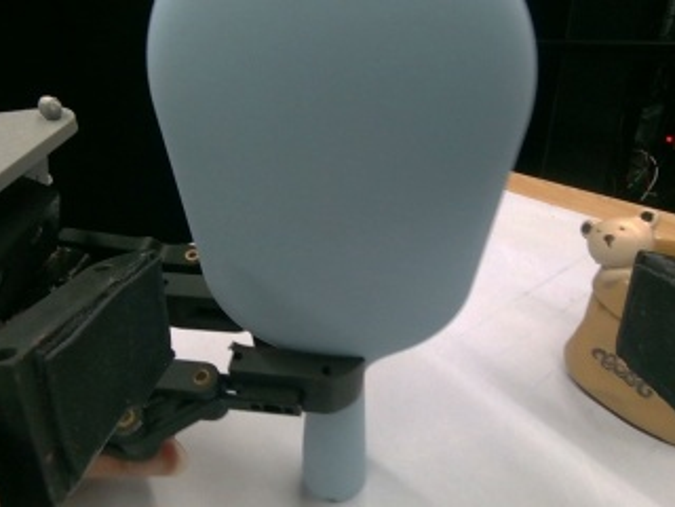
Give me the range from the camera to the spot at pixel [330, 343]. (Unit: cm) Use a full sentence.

Relative to the camera, the spot at pixel [330, 343] sits at a depth of 13.2 cm.

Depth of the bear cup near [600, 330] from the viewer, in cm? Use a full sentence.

The bear cup near [600, 330] is at a depth of 22.7 cm.

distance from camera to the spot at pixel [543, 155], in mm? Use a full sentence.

The distance between the lens and the spot at pixel [543, 155] is 1378 mm.

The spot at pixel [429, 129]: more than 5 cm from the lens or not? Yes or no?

Yes

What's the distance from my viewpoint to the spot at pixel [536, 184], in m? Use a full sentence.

The spot at pixel [536, 184] has a depth from the camera of 0.549 m.

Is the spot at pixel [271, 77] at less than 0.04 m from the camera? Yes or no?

No

